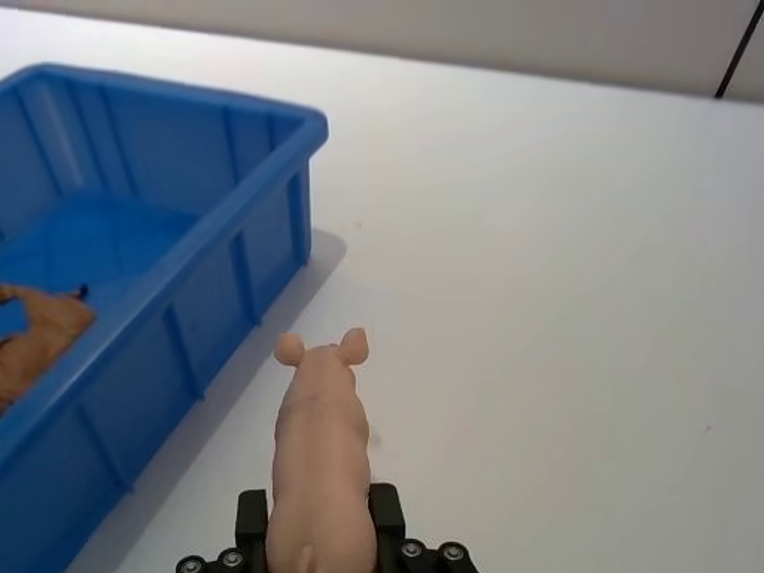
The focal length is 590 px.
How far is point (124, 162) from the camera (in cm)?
32.5
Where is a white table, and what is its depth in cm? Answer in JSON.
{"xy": [602, 298], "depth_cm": 27.5}
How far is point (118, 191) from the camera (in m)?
0.342
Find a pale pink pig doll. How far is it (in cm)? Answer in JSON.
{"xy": [320, 462], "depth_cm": 16.3}
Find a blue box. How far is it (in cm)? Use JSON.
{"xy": [198, 112], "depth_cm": 27.8}
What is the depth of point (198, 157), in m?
0.298
